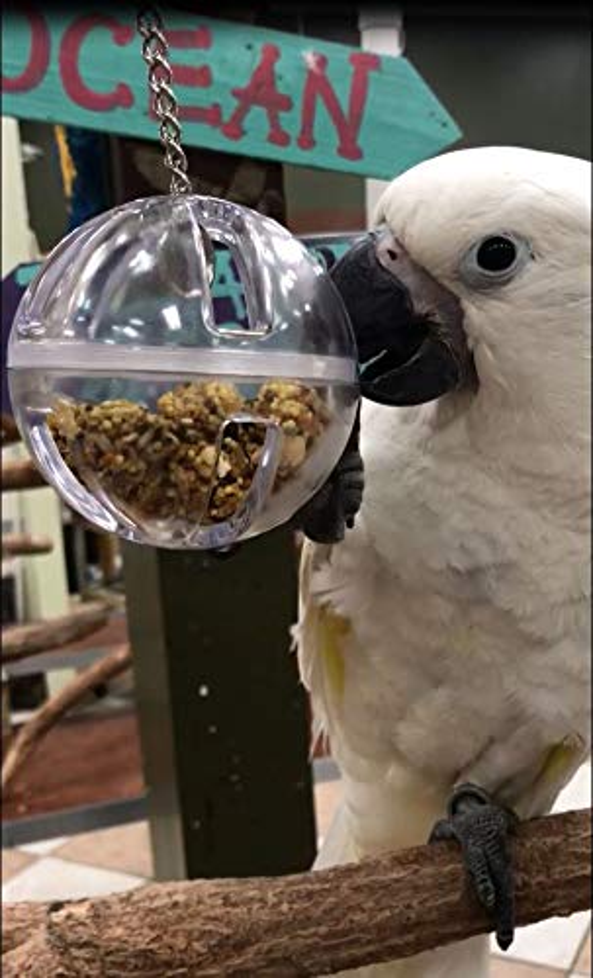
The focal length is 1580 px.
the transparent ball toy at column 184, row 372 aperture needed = 4.7 in
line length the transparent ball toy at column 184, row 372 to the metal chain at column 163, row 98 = 4.4 in
